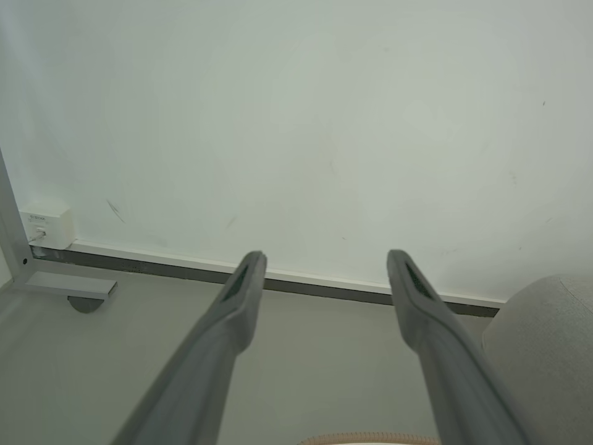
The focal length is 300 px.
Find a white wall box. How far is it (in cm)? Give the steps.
Location: (46, 223)
Edge pixels: (42, 200), (54, 248)
Size in the image = sqrt((54 - 42)^2 + (248 - 200)^2) = 49 px
True size: about 11.3 cm
Distance = focal length * true size / size in the image = 300 * 11.3 / 49 = 69.2 cm
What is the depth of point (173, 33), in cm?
52.1
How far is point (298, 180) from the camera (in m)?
0.676
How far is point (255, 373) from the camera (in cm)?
62.5
